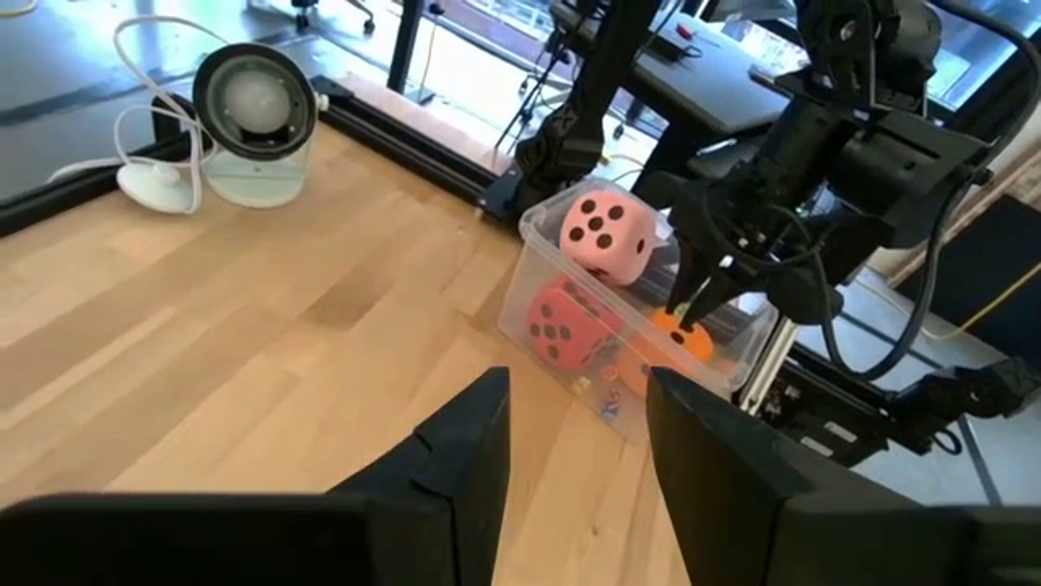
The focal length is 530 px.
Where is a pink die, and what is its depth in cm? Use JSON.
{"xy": [607, 231], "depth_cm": 54.7}
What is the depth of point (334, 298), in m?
0.55
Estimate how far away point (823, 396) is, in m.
0.73
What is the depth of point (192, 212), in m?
0.56
